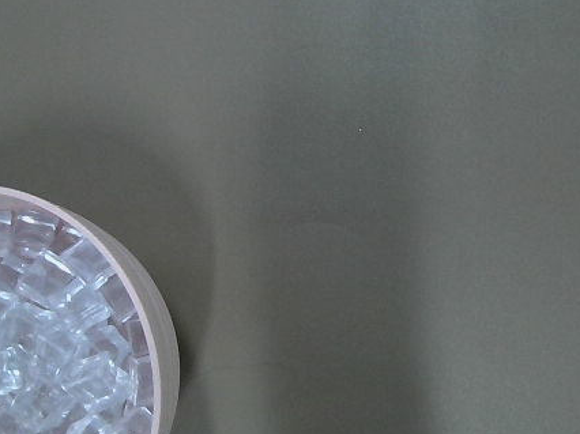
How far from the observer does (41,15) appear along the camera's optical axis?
417mm

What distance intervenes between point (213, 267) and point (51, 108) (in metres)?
0.15

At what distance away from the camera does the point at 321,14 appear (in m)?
0.37

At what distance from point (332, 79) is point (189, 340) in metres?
0.18

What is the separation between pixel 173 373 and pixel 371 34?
22.0 cm

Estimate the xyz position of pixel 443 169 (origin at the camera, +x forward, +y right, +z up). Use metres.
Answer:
(0.355, 0.087, 0.027)

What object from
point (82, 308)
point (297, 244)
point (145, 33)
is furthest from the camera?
point (145, 33)

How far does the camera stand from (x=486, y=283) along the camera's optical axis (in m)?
0.35

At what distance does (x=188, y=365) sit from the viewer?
38.9 centimetres

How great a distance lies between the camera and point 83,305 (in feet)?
1.11

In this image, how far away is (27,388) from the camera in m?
0.34

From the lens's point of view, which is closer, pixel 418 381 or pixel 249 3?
pixel 418 381

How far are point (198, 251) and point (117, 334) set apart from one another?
0.07 meters

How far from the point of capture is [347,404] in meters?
0.36

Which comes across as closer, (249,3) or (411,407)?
(411,407)

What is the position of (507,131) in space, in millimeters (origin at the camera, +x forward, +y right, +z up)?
(348, 120, 47)

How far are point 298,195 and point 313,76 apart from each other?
0.231ft

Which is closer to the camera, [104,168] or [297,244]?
[297,244]

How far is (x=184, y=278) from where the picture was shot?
0.39 m

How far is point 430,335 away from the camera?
1.163 ft

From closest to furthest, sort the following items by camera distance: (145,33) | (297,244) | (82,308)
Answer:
(82,308), (297,244), (145,33)

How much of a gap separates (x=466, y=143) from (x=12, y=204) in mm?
250

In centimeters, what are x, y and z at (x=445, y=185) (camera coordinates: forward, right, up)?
(35.5, 8.8, 1.8)
